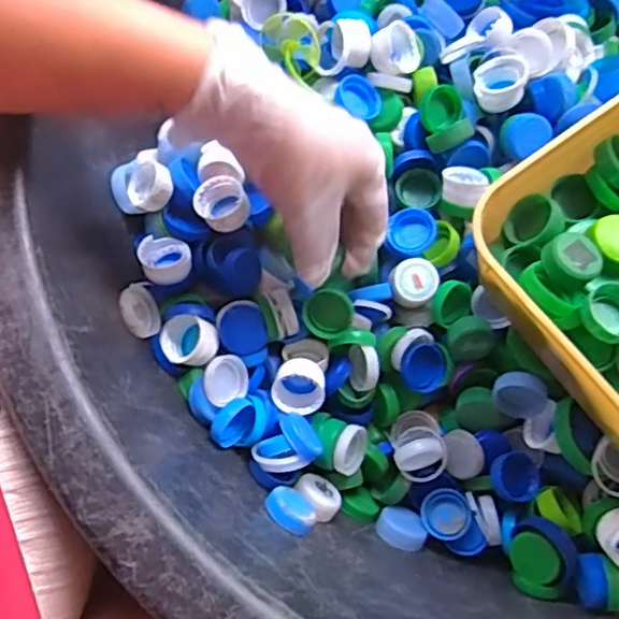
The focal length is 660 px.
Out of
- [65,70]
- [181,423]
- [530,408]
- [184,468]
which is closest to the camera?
[65,70]

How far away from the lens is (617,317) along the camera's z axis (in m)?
0.342

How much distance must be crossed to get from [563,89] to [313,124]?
206mm

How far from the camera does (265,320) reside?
16.55 inches

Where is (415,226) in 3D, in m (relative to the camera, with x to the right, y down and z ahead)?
(0.071, -0.056, 0.443)

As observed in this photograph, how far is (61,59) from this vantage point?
28.2 cm

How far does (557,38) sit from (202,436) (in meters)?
0.355

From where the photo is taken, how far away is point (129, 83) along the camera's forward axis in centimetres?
30.1

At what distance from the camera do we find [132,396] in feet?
1.132

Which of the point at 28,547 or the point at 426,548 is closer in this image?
the point at 28,547

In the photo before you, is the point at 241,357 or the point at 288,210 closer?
the point at 288,210

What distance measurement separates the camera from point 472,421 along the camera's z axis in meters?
0.436

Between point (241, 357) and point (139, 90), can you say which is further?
point (241, 357)

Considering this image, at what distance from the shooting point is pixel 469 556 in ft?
1.408

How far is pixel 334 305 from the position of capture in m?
0.413

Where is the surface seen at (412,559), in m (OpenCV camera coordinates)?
(0.064, 0.156, 0.413)

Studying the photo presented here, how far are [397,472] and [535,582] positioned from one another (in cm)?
10.4

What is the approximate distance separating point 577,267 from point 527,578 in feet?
0.633

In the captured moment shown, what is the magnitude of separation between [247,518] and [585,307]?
8.25 inches

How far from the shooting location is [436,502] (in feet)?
1.428

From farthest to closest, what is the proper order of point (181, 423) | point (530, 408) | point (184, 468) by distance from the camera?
point (530, 408) → point (181, 423) → point (184, 468)

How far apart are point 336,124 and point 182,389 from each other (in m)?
0.185

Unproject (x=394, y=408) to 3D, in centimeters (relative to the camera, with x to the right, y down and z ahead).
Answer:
(5.7, 6.6, 43.9)
